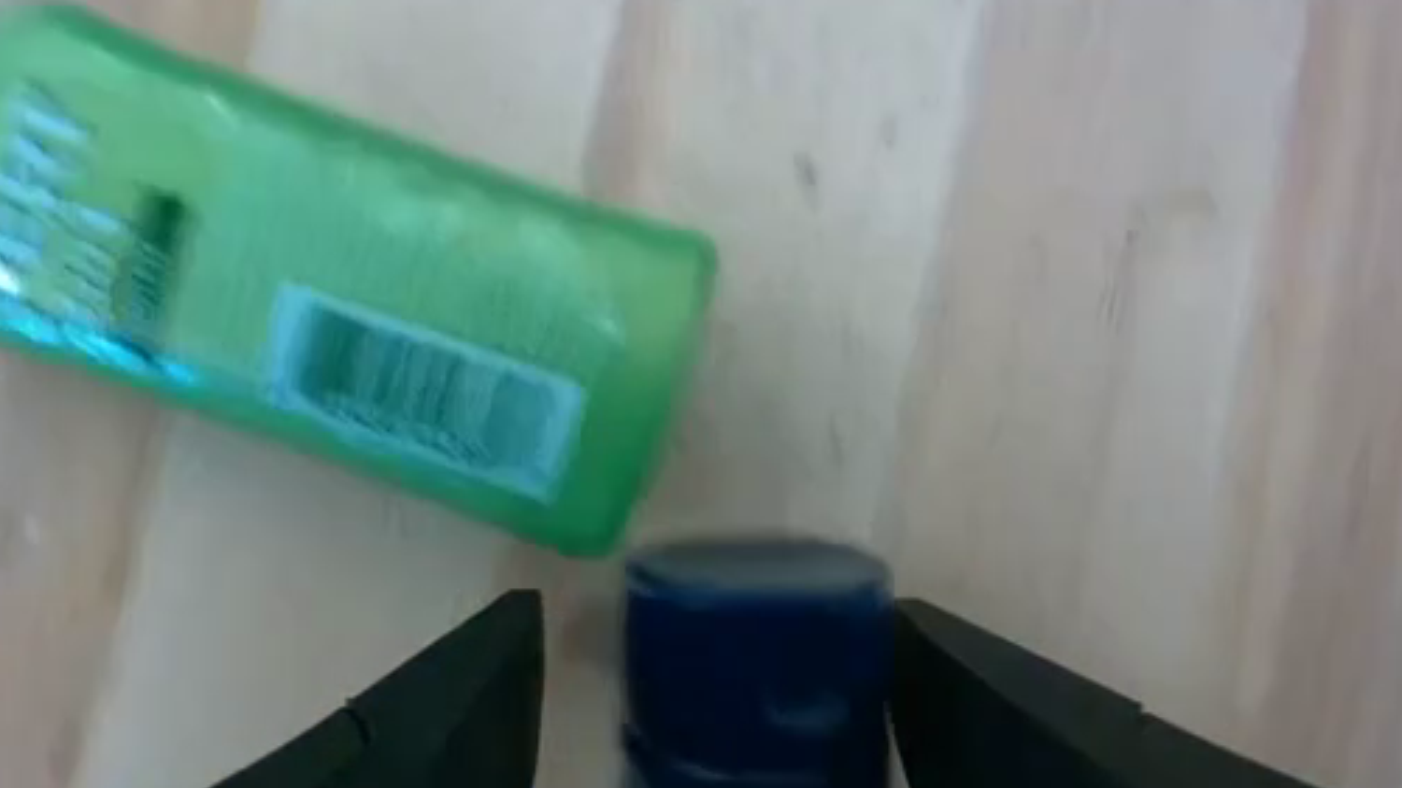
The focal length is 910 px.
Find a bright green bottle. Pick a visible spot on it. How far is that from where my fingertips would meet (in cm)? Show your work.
Where the fingertips would meet: at (717, 632), depth ≈ 11.0 cm
Bright green bottle: at (161, 225), depth ≈ 9.1 cm
Ahead = object depth - fingertip depth = 9.1 - 11.0 = -1.9 cm
Right of the fingertips ≈ -5.7 cm
Down from the fingertips ≈ -4.4 cm
Total distance = √(ahead² + right² + down²) = √((-1.9)² + (-5.7)² + (-4.4)²) = 7.4 cm
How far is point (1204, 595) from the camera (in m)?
0.13
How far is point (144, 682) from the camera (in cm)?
11.6
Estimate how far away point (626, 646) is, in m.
0.10
